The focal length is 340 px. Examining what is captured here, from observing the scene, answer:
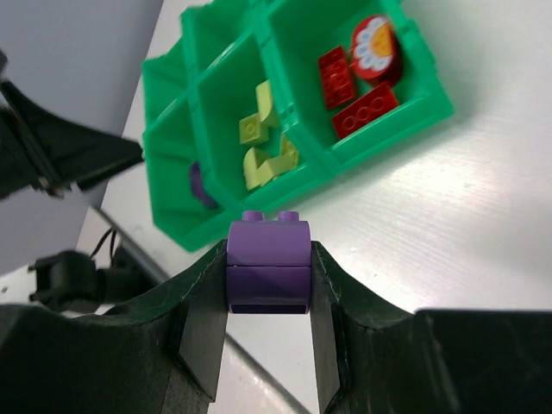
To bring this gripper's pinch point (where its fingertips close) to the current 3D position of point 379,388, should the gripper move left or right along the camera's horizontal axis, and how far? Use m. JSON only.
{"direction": "right", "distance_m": 0.019}

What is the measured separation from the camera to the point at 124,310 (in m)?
0.074

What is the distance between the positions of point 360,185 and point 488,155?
0.115 metres

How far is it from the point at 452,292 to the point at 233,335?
271mm

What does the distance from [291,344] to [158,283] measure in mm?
269

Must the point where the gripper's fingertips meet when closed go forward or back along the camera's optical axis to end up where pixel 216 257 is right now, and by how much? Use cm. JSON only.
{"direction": "back", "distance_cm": 3.2}

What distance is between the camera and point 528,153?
0.254 m

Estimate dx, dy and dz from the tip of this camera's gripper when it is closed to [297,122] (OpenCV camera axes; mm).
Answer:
(18, -93, 154)

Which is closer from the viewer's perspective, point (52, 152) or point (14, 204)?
point (52, 152)

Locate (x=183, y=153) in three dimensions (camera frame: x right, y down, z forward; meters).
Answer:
(-0.152, -0.080, 0.518)

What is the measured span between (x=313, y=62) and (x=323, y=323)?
14.18 inches

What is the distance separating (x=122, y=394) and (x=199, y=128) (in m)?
0.370

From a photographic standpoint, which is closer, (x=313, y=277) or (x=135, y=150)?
(x=313, y=277)

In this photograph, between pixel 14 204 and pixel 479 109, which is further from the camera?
pixel 14 204

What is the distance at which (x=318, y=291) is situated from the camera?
98mm

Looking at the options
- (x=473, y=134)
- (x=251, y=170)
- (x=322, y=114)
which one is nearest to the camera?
(x=473, y=134)

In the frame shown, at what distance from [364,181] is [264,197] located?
0.354ft

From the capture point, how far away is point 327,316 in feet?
0.253

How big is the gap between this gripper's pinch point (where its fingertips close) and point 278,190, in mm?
215

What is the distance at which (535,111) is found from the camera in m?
0.255

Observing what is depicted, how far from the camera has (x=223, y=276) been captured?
0.122 m

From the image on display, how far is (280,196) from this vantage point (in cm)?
36.5

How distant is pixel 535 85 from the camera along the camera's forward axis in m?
0.257

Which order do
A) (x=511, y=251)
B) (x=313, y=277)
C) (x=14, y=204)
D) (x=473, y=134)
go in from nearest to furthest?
(x=313, y=277) → (x=511, y=251) → (x=473, y=134) → (x=14, y=204)

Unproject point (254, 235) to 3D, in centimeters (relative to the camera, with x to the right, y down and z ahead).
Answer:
(-1.1, 1.2, 13.4)

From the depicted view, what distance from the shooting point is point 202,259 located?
11.7 cm

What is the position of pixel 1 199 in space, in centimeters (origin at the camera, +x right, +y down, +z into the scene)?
(-25.3, -0.5, 30.1)
